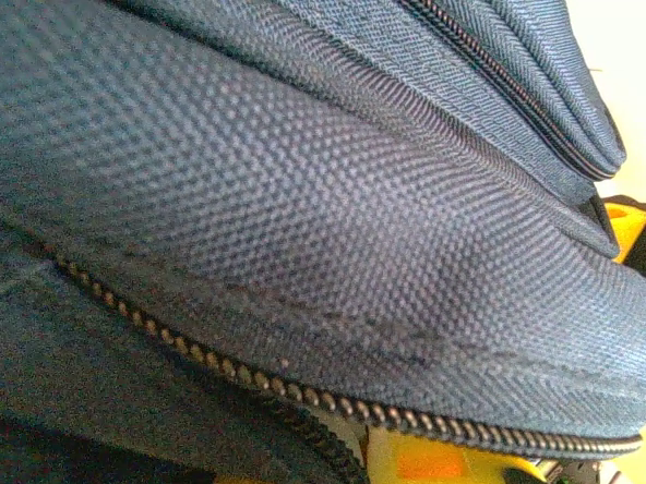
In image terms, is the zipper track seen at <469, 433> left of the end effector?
No

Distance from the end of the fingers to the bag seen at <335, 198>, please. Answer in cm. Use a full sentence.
Distance from the claw tips to the bag seen at <335, 198> is estimated at 5.9 centimetres.

